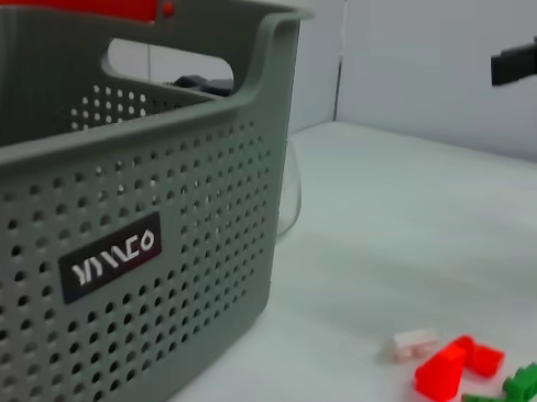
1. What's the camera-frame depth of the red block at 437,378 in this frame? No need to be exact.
38 cm
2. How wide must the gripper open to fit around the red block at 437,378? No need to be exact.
3 cm
